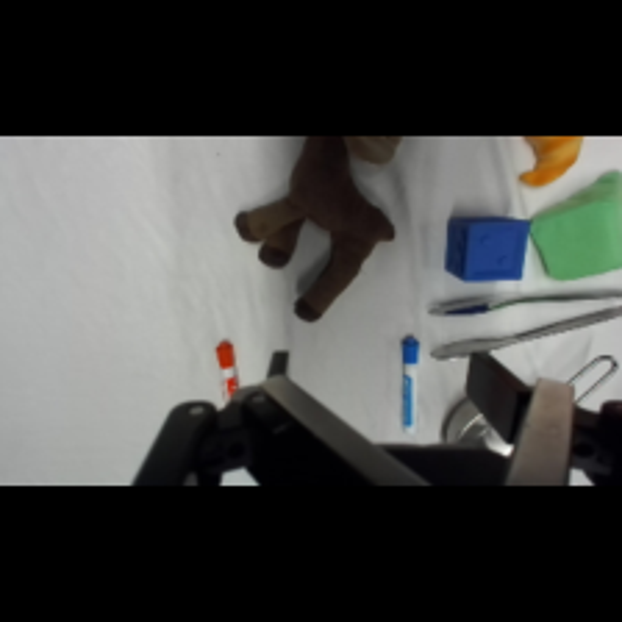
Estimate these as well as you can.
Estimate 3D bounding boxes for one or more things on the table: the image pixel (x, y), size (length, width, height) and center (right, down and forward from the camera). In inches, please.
- blue cube: [490, 248], [2.5, 2.5, 1.7], [6.9, -2.5, 13.6] in
- brown stuffed animal: [323, 190], [5.6, 4.9, 2.1], [0.3, -3.3, 13.1] in
- blue marker: [409, 348], [4.9, 0.9, 0.6], [4.8, 3.6, 15.9] in

